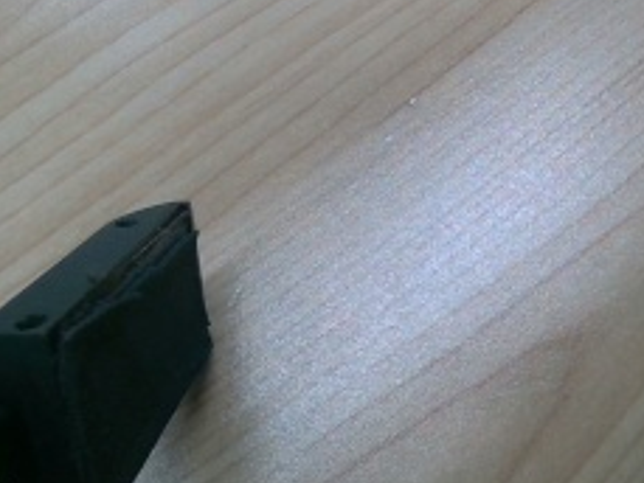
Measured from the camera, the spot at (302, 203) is 11.3 cm away.
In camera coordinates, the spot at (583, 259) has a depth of 10.3 cm.
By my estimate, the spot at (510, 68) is 12.2 cm from the camera.
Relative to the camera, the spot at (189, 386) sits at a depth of 10.2 cm.
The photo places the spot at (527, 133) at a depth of 11.5 cm.
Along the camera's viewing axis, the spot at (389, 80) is 12.4 cm out.
